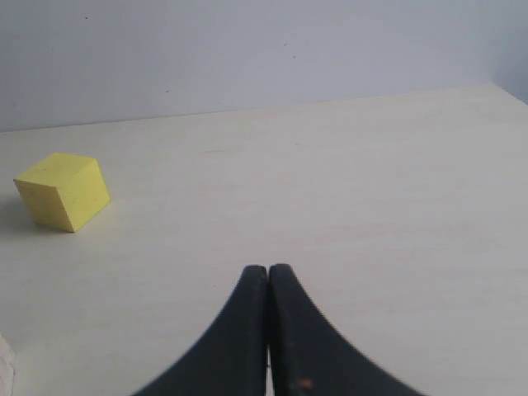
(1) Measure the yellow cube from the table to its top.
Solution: The yellow cube stands 2.4 inches high.
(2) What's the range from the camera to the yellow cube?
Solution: The picture puts the yellow cube at a depth of 16.4 inches.
